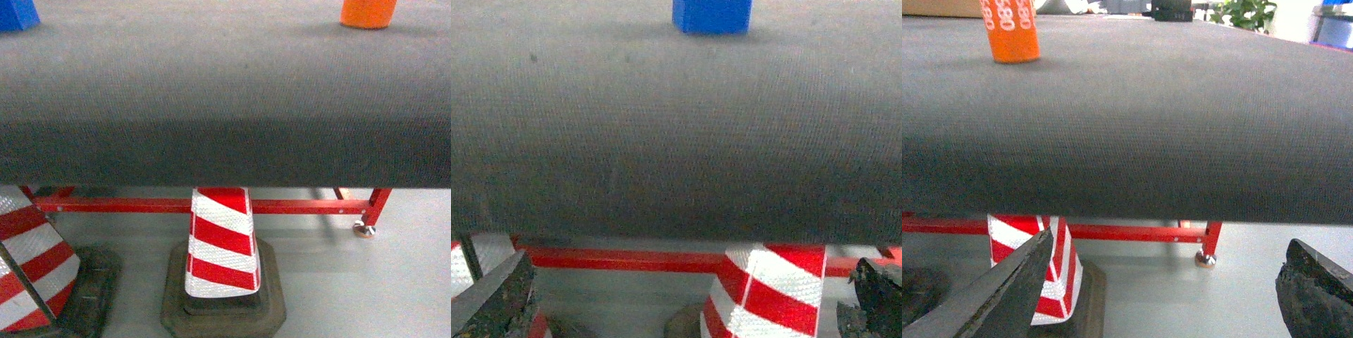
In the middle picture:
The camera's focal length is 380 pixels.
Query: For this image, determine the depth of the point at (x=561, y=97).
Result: 16.6 cm
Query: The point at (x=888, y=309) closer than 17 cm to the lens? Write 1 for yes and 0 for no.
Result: 1
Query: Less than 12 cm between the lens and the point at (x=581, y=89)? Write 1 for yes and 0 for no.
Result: 0
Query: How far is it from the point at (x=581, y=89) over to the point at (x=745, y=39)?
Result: 11.9 cm
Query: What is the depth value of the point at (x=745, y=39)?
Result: 23.9 cm
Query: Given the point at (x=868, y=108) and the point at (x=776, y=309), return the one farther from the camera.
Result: the point at (x=776, y=309)
